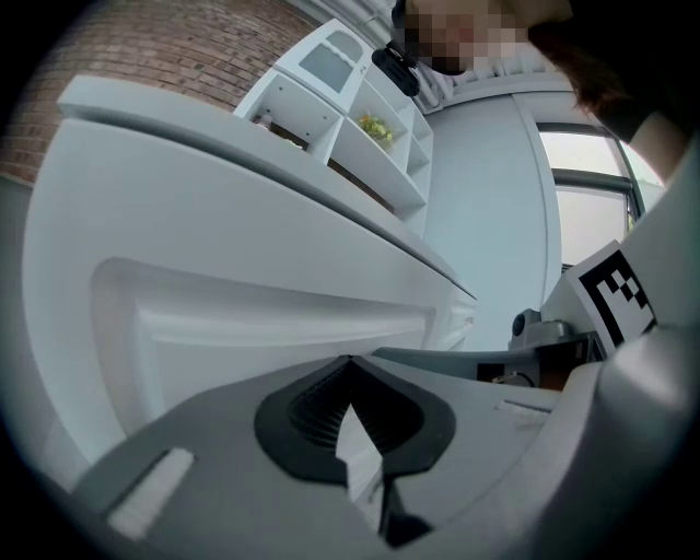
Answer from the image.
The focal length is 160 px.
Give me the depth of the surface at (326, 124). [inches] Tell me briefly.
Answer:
About 18.8 inches.
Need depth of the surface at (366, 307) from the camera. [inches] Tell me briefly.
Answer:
The camera is 5.0 inches from the surface at (366, 307).
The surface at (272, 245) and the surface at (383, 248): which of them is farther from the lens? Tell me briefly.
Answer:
Farther: the surface at (383, 248)
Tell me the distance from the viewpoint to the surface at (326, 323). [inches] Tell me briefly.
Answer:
4.4 inches from the camera.
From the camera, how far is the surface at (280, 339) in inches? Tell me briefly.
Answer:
Estimated at 3.7 inches.
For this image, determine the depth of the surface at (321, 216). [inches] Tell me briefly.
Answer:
Close to 3.8 inches.
